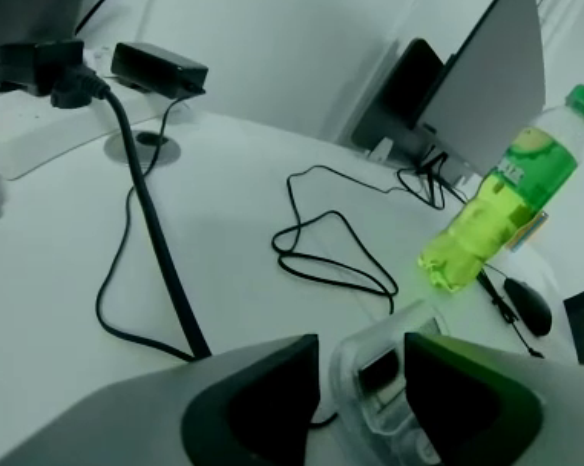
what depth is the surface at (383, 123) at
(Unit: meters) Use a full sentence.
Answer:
The z-distance from the camera to the surface at (383, 123) is 0.408 m.
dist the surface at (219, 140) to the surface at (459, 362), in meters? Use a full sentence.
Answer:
As the crow flies, the surface at (219, 140) to the surface at (459, 362) is 0.288 m.
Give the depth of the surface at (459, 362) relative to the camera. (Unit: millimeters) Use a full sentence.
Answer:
The z-distance from the camera to the surface at (459, 362) is 52 mm.
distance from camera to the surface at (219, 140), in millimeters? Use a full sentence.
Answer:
Measured from the camera, the surface at (219, 140) is 263 mm away.
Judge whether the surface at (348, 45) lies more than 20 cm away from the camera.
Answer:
Yep
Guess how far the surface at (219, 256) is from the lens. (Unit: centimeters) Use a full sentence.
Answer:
The surface at (219, 256) sits 14.8 cm from the camera.
